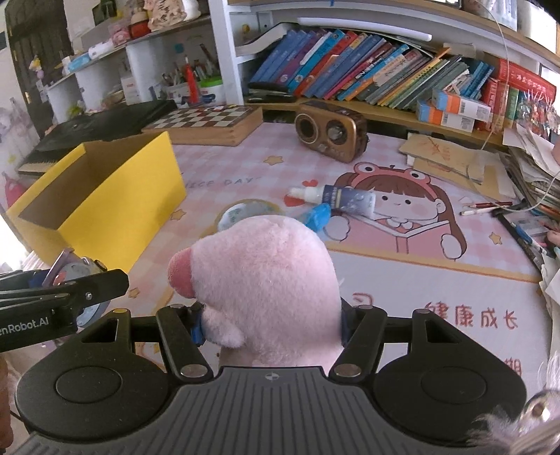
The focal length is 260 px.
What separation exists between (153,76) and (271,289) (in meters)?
1.01

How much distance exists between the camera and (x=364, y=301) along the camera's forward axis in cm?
25.2

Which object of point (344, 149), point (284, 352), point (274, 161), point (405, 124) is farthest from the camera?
point (405, 124)

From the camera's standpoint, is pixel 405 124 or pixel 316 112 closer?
pixel 316 112

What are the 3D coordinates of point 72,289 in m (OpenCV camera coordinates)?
(-0.110, 0.032, 0.112)

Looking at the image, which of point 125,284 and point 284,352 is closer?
point 284,352

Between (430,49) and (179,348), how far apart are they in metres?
0.71

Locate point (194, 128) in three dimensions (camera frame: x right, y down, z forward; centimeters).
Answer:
(-16.8, -23.1, 52.9)

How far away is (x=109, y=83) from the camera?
3.047ft

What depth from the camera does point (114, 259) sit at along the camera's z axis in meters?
0.28

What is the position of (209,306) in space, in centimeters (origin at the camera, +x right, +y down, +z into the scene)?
(-2.4, 2.9, 9.8)

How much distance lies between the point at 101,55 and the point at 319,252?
1120 mm

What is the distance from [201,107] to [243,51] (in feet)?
0.64

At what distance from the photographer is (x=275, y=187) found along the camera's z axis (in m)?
0.41

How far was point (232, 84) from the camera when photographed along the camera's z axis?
57.6 cm

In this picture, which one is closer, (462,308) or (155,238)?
(462,308)

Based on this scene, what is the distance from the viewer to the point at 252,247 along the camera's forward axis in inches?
3.77

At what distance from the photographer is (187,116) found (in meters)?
0.59

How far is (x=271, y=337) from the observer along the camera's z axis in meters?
0.09

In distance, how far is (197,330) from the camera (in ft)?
0.30

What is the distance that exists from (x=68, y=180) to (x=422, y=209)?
2.036 ft

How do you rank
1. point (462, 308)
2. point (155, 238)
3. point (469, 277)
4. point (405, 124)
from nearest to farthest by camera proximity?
1. point (462, 308)
2. point (469, 277)
3. point (155, 238)
4. point (405, 124)

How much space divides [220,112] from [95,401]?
630 mm
